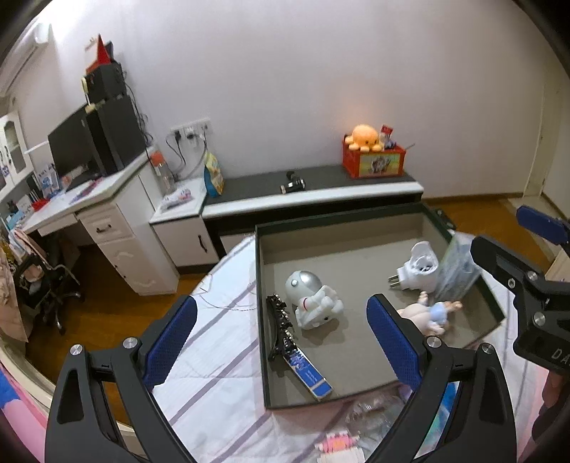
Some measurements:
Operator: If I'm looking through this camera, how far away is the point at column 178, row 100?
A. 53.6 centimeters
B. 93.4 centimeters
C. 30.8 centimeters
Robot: B
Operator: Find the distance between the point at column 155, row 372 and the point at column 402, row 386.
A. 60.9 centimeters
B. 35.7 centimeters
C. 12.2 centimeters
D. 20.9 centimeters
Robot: D
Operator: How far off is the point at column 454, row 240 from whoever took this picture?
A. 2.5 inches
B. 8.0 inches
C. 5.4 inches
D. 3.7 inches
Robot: B
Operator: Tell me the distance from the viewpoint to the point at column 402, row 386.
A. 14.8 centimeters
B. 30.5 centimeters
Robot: A
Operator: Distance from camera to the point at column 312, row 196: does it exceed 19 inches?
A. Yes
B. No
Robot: A
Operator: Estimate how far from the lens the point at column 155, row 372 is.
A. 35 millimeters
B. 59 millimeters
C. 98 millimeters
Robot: B
